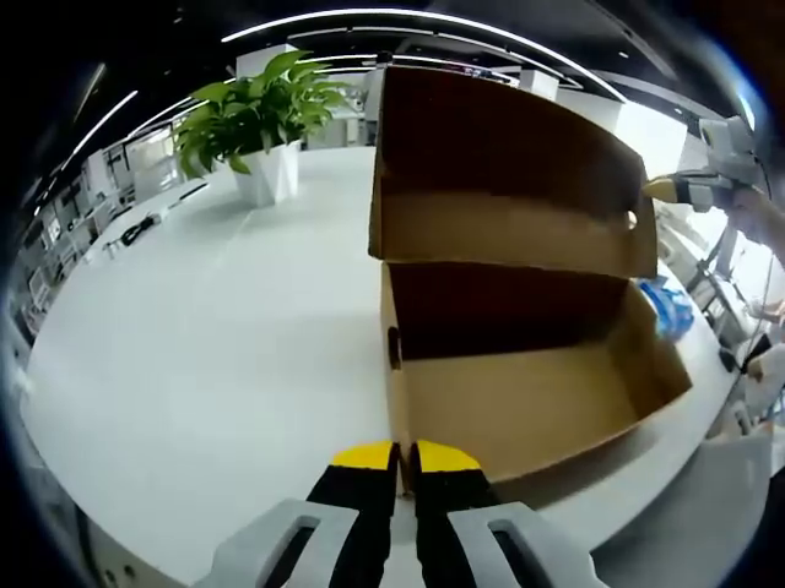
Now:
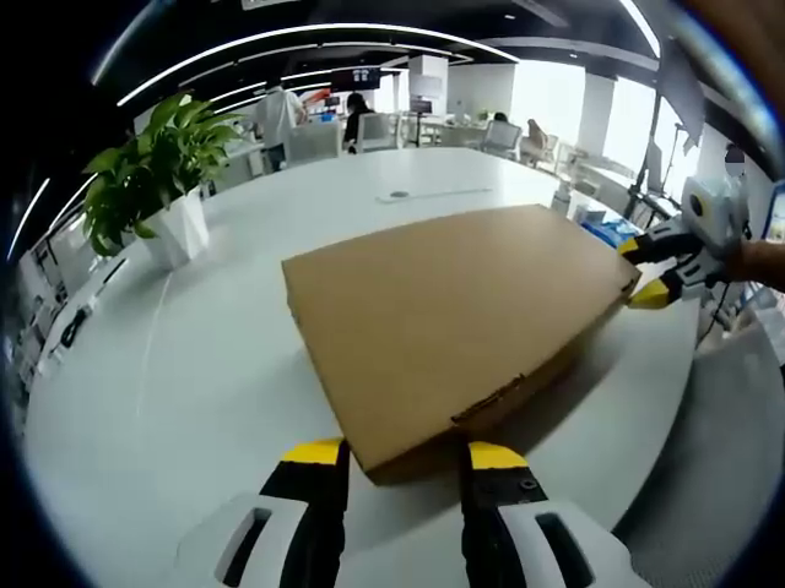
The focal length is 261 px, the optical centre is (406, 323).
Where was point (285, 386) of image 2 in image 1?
[341, 337]
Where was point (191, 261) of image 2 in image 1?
[277, 204]
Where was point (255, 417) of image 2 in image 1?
[306, 354]
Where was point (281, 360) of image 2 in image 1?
[344, 314]
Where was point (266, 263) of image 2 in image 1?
[350, 228]
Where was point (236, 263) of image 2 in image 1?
[321, 219]
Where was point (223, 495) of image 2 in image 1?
[250, 411]
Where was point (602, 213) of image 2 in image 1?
[665, 279]
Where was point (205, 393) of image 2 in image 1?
[264, 321]
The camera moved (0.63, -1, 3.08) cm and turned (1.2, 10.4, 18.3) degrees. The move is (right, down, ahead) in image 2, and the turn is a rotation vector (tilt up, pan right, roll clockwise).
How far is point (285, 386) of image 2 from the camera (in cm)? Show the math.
Same point in image 1: (341, 337)
Lens distortion: too large to triangulate
Depth by eye ~ 20.6 cm
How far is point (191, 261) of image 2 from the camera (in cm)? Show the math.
Same point in image 1: (277, 204)
Lens distortion: too large to triangulate
Depth by eye ~ 36.2 cm
